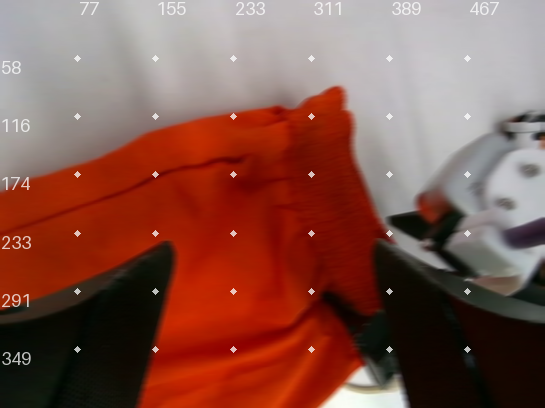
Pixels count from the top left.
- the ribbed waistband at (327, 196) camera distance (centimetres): 24.1
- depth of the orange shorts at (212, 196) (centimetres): 21.9
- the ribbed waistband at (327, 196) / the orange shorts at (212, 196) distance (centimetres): 8.3
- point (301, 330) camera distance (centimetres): 24.9
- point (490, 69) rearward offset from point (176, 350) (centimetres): 12.1
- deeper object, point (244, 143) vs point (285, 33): point (285, 33)
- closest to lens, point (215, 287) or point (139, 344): point (139, 344)
